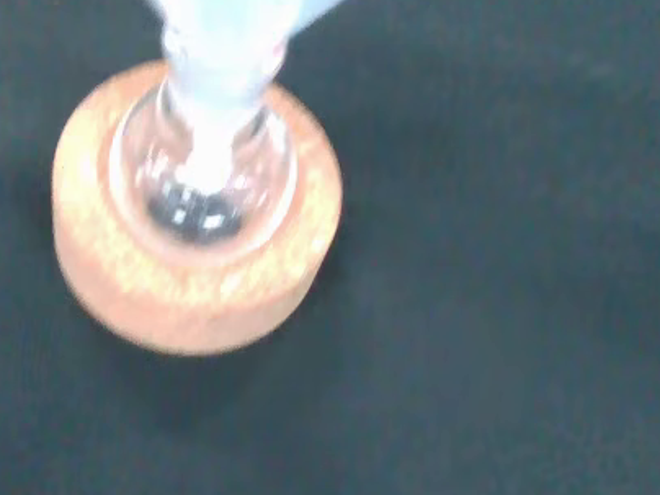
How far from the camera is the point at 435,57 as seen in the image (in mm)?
354

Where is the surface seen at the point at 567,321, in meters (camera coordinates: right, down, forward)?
(0.075, 0.023, 0.316)

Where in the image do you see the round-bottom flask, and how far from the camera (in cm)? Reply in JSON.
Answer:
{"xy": [198, 170], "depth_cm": 25.7}

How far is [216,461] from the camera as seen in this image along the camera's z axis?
27.0cm

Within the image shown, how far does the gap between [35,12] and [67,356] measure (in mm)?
118

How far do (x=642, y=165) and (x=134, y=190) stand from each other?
183mm

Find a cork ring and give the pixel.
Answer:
[196, 276]

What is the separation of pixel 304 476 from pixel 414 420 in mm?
37

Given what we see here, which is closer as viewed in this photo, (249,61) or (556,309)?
(249,61)

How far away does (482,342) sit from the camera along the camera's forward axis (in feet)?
1.004

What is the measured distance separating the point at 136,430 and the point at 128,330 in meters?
0.028

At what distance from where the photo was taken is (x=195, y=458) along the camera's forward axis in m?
0.269

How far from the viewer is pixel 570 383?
306mm

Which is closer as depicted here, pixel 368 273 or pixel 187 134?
pixel 187 134

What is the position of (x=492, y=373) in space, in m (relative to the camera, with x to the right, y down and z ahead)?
(0.049, 0.038, 0.302)

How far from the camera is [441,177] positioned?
331mm

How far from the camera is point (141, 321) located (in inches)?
10.52

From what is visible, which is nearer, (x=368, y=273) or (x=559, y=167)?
(x=368, y=273)

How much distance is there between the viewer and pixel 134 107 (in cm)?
26.6
